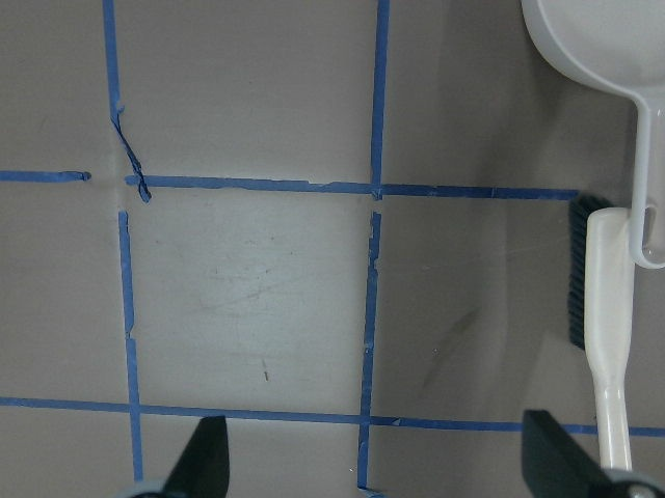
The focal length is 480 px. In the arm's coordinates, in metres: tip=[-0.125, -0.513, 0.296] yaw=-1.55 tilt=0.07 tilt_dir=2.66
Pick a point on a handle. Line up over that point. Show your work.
Handle: at (610, 267)
Spot straight below the gripper: (360, 255)
Offset right in the picture ≈ 0.206 m
Offset up in the picture ≈ -0.003 m
Picture right, in the arm's axes = (cos(yaw), sin(yaw)) = (cos(-1.55), sin(-1.55)) = (0.021, -1.000)
Picture up, in the arm's axes = (-sin(yaw), cos(yaw)) = (1.000, 0.021)
Move = offset right × picture right + offset up × picture up = 0.206 × (0.021, -1.000) + (-0.003) × (1.000, 0.021) = (0.001, -0.206) m
Target = tip + move = (-0.125, -0.513) + (0.001, -0.206) = (-0.124, -0.719) m
Distance to move = √(0.001² + (-0.206)²) = 0.206 m
Lined up before moving (within 0.02 m)? 0.206 ≥ 0.02, so no
